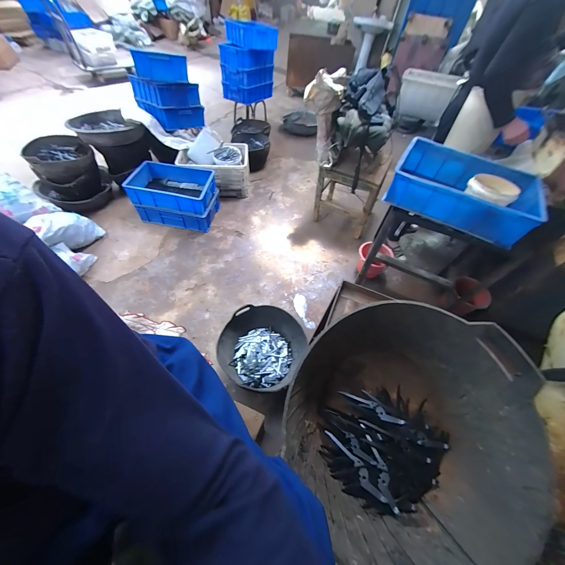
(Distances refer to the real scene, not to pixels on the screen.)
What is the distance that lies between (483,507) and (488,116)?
58.19 inches

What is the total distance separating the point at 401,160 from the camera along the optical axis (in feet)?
3.18

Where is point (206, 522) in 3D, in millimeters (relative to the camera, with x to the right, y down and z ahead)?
(-56, 175, 175)

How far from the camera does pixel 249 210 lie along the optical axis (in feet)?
7.09

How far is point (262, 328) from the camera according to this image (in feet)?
4.30

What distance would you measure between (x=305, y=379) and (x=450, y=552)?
33.7 cm

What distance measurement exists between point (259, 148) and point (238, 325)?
6.385 feet

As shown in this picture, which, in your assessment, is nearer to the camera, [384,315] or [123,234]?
[384,315]

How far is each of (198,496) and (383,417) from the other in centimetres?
51.1

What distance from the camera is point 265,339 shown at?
1288 millimetres

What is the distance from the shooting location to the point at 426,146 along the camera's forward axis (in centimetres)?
108.0

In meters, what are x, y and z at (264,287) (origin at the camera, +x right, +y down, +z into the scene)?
(-0.116, 0.031, 1.578)

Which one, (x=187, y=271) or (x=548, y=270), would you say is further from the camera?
(x=187, y=271)

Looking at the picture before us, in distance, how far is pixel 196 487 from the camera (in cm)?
16.9

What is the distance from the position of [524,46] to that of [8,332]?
65.65 inches

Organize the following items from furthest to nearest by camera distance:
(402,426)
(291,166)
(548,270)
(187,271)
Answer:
(291,166) → (187,271) → (548,270) → (402,426)

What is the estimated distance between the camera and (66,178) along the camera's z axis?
1770mm

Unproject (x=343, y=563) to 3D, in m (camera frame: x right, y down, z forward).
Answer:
(0.084, 0.388, 0.332)

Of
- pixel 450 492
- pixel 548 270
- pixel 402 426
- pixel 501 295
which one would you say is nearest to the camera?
pixel 450 492

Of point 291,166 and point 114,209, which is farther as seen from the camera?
point 291,166

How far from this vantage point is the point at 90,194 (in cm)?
187.5

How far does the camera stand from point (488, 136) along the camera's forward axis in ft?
3.83

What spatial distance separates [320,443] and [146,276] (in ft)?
4.94
